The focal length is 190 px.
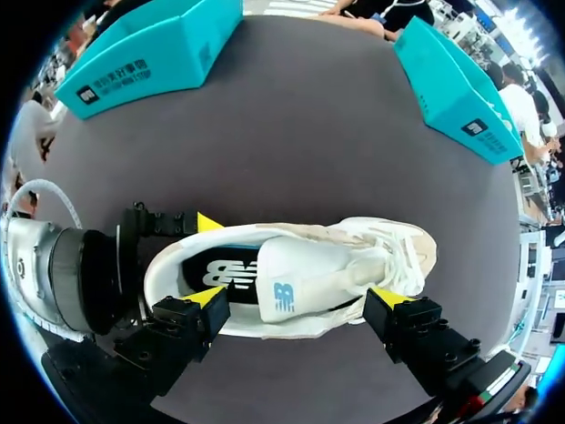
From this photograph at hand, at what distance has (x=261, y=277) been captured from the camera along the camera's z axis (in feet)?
0.40

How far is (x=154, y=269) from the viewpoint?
9.9cm

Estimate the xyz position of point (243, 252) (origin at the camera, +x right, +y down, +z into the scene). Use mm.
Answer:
(-35, 36, 165)

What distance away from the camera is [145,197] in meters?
0.21

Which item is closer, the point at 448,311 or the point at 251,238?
the point at 251,238

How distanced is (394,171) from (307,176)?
0.13 m

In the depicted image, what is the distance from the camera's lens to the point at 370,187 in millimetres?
236

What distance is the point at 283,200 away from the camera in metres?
0.22

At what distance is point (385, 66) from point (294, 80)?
23.7 centimetres

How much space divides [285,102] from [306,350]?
34.0 cm

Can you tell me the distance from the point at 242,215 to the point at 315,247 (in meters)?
0.11

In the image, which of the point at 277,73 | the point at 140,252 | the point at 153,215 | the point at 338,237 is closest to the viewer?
the point at 338,237

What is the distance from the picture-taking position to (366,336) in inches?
7.99

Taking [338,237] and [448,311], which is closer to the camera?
[338,237]

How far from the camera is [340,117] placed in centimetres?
25.0

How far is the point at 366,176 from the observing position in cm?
23.8

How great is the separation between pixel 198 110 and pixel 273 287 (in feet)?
0.85

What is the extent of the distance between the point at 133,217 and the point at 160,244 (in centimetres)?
8.9

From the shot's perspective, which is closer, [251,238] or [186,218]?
[251,238]

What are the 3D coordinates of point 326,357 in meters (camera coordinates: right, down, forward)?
(0.054, 0.191, 0.195)

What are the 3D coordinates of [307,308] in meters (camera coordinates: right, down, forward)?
(0.017, 0.070, 0.125)

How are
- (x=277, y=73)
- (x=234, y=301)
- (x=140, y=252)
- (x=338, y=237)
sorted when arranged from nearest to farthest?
1. (x=338, y=237)
2. (x=234, y=301)
3. (x=140, y=252)
4. (x=277, y=73)

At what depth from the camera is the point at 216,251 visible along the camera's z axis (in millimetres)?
161
